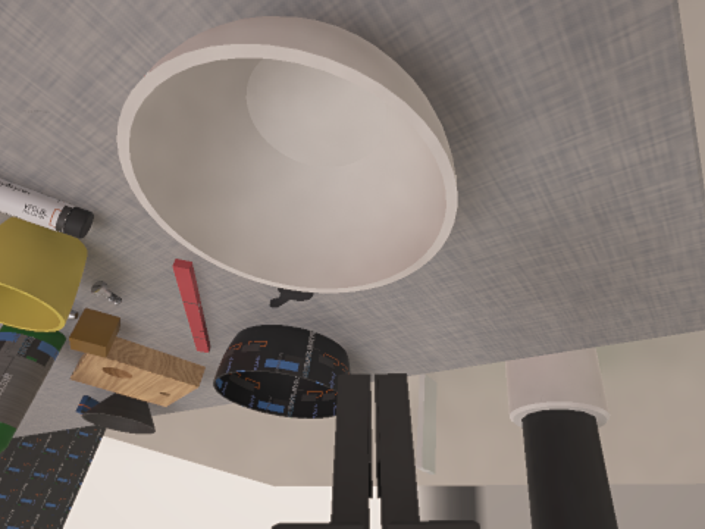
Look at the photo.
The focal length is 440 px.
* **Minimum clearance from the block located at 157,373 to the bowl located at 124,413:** 0.04 m
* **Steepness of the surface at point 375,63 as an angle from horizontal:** 81°
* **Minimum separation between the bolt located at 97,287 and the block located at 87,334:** 0.04 m
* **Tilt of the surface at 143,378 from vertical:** 89°
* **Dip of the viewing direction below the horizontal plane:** 35°
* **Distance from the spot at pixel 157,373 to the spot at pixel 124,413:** 0.15 m
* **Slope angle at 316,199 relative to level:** 53°
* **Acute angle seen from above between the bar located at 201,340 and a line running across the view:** 80°
